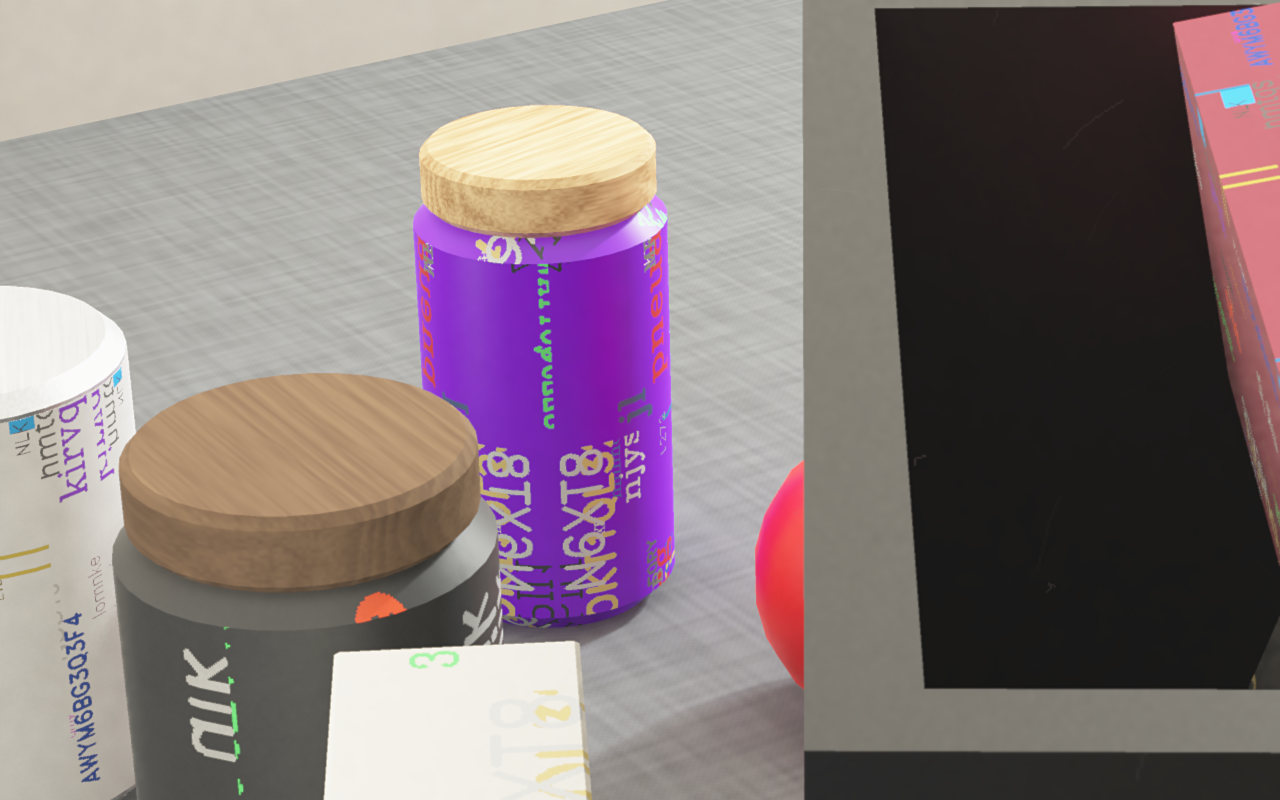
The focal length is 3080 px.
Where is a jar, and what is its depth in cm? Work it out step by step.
Location: (288, 569)
Opposite edges: (116, 601), (499, 572)
Span in the image = sqrt((499 - 116)^2 + (601 - 572)^2) = 384 px
Actual span: about 7.0 cm
Distance = focal length * actual span / span in the image = 3080 * 7.0 / 384 = 56.1 cm
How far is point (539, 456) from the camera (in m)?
0.76
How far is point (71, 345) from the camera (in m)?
0.69
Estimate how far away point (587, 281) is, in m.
0.75
